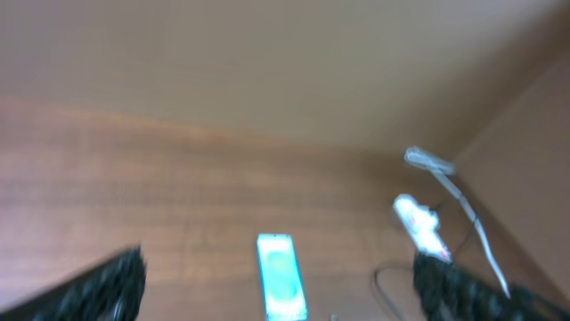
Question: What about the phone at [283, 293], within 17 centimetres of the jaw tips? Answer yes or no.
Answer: No.

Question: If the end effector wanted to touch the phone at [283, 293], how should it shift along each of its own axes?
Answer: 0.3 centimetres left / 33.0 centimetres down / 25.7 centimetres forward.

